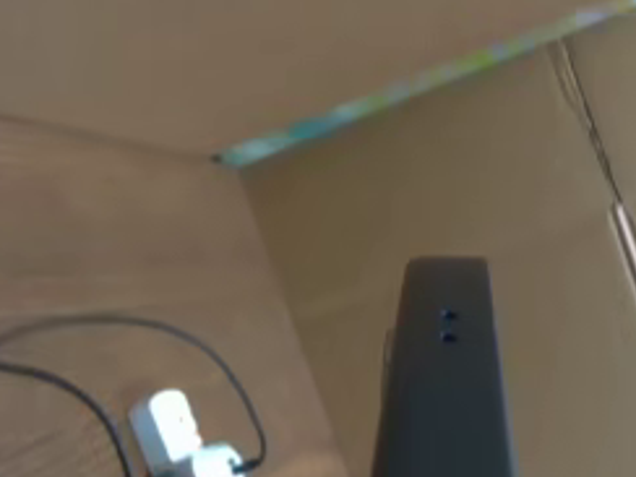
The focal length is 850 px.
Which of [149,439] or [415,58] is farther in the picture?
[415,58]

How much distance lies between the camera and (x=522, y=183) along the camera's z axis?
1.017 m

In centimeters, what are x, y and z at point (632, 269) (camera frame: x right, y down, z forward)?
(37.4, 3.6, 97.0)

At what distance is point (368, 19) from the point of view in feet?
2.603

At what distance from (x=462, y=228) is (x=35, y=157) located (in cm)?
50.0

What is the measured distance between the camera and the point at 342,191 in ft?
3.598

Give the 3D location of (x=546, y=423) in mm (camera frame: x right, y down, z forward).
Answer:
(280, 227, 999)

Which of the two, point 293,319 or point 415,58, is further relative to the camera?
point 293,319

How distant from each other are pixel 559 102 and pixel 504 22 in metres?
0.140

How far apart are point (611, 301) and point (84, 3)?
0.661 m

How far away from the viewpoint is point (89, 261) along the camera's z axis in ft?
2.549

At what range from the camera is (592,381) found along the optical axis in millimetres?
980

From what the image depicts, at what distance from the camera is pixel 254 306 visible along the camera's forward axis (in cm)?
103.9

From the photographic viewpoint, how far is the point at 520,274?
39.98 inches

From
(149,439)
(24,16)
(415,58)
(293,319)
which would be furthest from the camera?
(293,319)

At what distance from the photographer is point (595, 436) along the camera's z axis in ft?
3.209

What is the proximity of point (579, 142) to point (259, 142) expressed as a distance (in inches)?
15.36

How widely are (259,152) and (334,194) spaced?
109 mm

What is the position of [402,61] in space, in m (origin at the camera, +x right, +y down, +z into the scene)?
(0.096, -0.192, 0.945)

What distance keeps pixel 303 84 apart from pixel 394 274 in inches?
10.96

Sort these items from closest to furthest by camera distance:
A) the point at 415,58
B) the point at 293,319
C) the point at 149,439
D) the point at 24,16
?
1. the point at 24,16
2. the point at 149,439
3. the point at 415,58
4. the point at 293,319

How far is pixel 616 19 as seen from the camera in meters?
0.985
